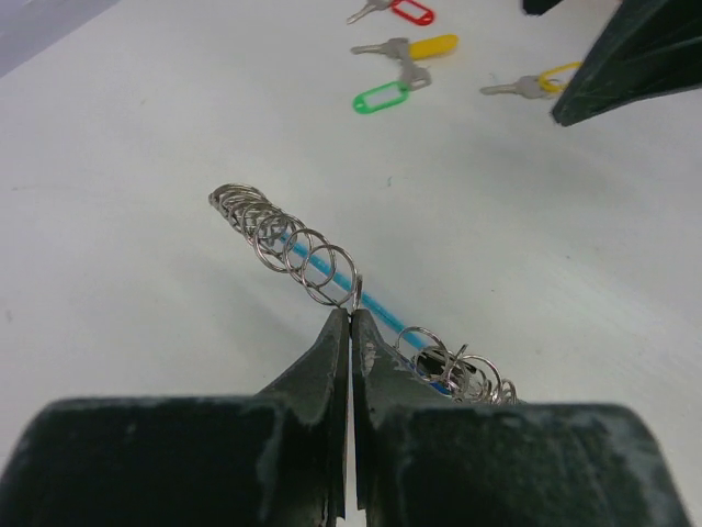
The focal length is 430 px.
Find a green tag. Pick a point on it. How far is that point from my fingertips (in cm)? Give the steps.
Where the fingertips would meet: pixel (350, 318), depth ≈ 14.9 cm
Green tag: pixel (391, 93), depth ≈ 35.9 cm
Forward = object depth - fingertip depth = 35.9 - 14.9 = 21.0 cm
Right of the fingertips ≈ 3.0 cm
Down from the fingertips ≈ -16.1 cm
Distance = √(forward² + right² + down²) = √(21.0² + 3.0² + (-16.1)²) = 26.6 cm
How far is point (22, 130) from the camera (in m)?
0.386
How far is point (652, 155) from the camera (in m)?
0.312
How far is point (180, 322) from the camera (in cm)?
29.0
